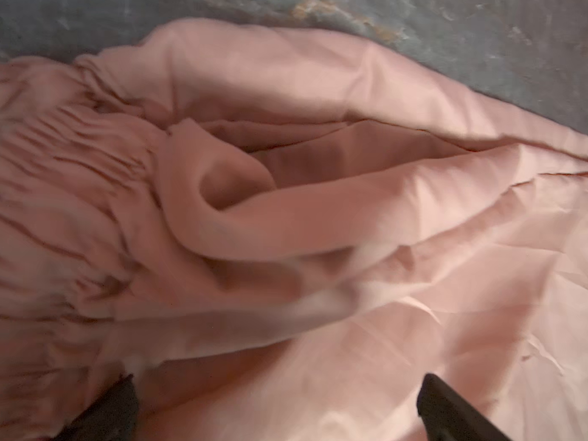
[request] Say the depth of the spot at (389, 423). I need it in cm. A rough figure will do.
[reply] About 15 centimetres.
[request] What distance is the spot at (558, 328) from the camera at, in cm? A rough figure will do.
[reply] That's 28 centimetres.
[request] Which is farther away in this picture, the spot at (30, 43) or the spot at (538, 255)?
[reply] The spot at (538, 255) is farther.
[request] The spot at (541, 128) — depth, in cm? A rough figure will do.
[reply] I'd estimate 26 centimetres.
